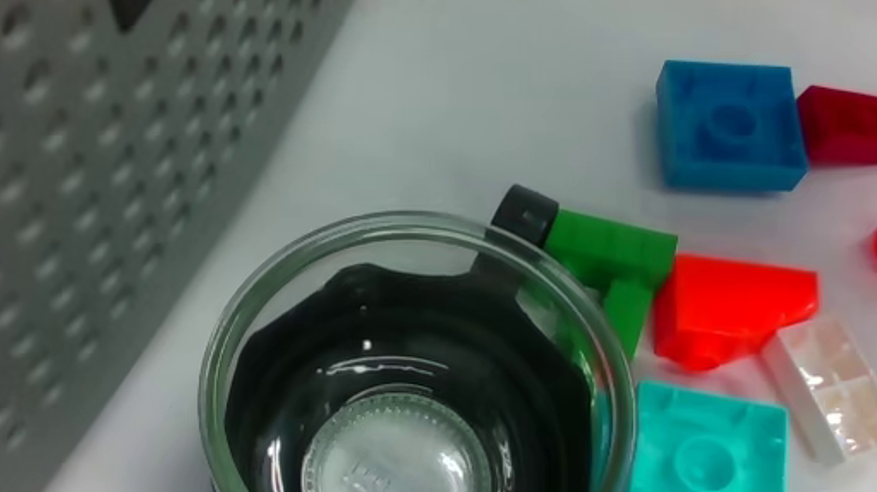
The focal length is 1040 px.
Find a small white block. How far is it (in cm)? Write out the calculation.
Position in the image: (831, 393)
Opposite edges: (795, 326), (863, 451)
Size in the image = sqrt((863 - 795)^2 + (451 - 326)^2) = 142 px
True size: about 3.0 cm
Distance = focal length * true size / size in the image = 1040 * 3.0 / 142 = 22.0 cm
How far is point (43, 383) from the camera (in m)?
0.18
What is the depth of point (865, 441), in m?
0.22
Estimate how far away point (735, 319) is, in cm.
22.9
